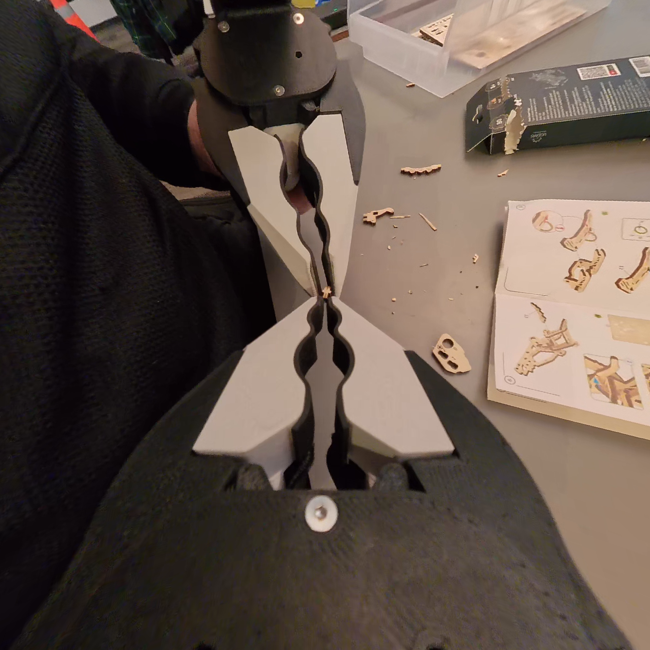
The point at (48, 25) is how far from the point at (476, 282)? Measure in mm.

315 mm

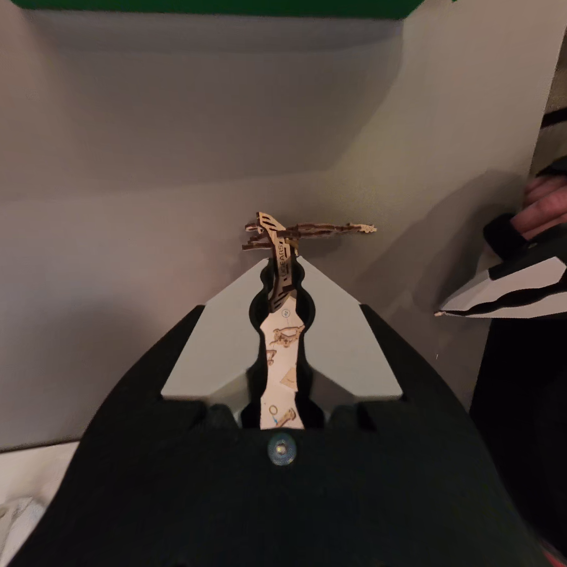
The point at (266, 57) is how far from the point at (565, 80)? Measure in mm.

1651 mm

